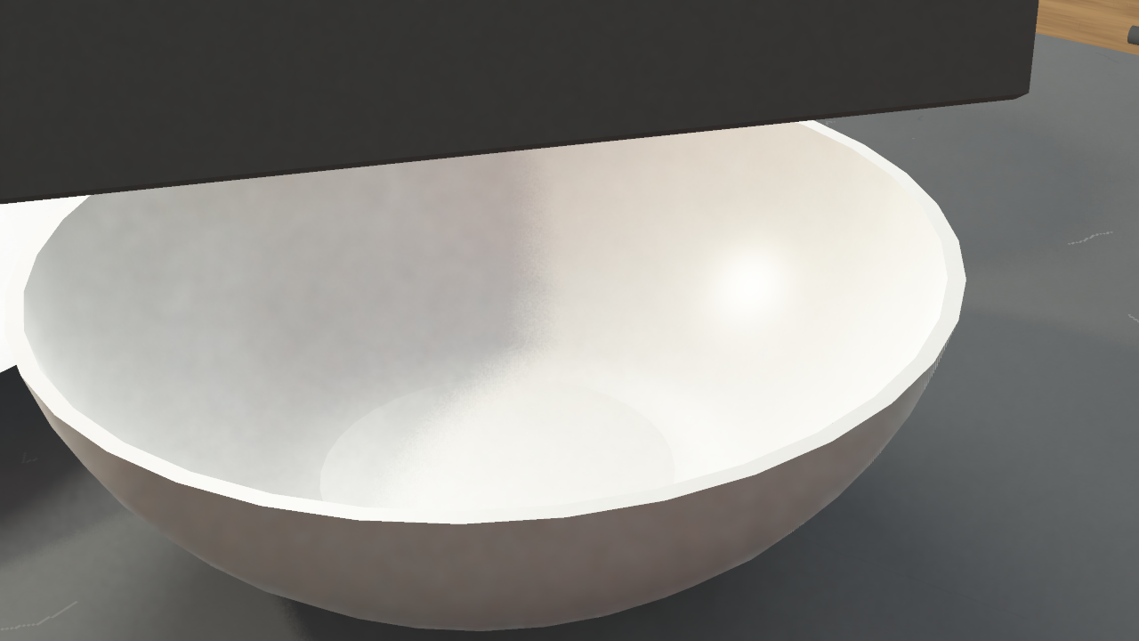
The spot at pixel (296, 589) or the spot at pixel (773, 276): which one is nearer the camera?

The spot at pixel (296, 589) sits closer.

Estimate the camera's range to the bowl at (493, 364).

The depth is 37.4 centimetres.

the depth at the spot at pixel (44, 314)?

I'd say 31.5 centimetres.

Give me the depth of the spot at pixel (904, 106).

Looks like 18.8 centimetres.

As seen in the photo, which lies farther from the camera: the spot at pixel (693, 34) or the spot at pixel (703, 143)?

The spot at pixel (703, 143) is farther.

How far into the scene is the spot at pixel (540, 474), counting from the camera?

The camera is 34.1 centimetres from the spot at pixel (540, 474).

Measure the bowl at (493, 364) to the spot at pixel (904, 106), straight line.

Around 19.5 centimetres, point to point.

